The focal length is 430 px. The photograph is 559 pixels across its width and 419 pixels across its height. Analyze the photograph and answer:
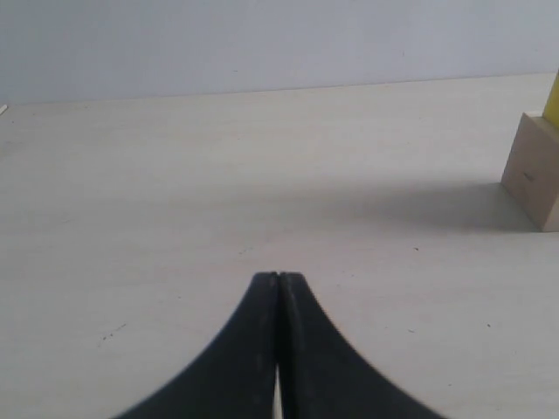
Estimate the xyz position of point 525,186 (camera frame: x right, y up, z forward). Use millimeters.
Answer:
(230, 3, 404)

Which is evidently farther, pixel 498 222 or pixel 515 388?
pixel 498 222

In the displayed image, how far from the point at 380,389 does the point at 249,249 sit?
31.6cm

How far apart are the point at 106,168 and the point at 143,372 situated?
10.93 inches

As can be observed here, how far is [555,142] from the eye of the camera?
0.36 meters

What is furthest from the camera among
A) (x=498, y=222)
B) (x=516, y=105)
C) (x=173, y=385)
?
(x=516, y=105)

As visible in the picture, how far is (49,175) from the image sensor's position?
1.610 feet

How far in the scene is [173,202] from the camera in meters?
0.44

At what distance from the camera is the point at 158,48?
61.5 cm

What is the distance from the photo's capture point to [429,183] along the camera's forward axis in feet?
1.48

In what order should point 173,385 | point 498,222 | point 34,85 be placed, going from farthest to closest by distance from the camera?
point 34,85, point 498,222, point 173,385

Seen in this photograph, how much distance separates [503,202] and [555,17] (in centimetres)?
37.9

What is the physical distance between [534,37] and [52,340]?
71.7cm

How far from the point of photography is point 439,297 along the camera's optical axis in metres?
0.33

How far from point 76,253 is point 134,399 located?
0.16 metres

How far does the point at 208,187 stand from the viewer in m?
0.46

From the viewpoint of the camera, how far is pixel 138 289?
1.138 feet

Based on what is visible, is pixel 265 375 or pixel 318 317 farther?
pixel 318 317

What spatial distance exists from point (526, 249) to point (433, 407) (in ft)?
0.58

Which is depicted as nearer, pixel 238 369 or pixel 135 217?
pixel 238 369

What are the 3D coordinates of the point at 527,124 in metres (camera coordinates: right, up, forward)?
(0.227, 0.060, 0.396)

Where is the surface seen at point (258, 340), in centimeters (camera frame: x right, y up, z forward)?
(-0.4, -2.8, 8.1)

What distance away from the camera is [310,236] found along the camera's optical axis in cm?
38.9
